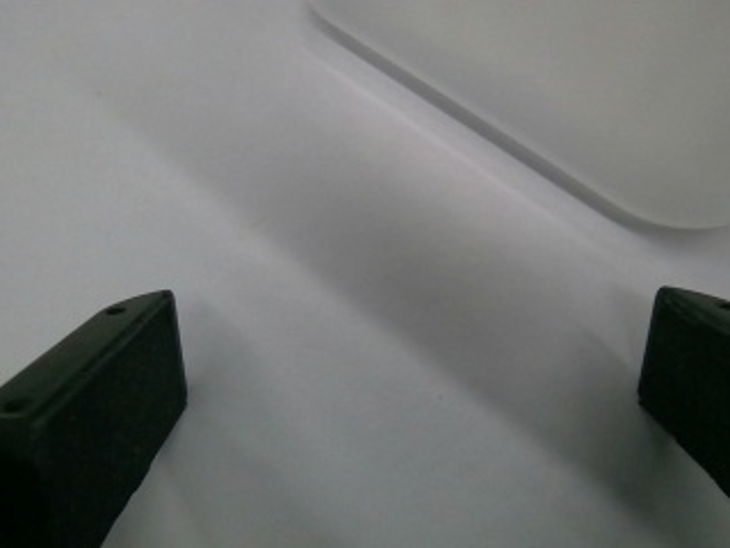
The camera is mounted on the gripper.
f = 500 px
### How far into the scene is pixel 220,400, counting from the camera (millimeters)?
98 millimetres

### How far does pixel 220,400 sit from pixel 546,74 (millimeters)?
112 millimetres

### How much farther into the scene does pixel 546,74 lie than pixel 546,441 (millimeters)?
33 millimetres

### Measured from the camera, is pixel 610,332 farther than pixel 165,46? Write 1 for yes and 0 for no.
0

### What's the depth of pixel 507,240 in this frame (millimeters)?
114 millimetres

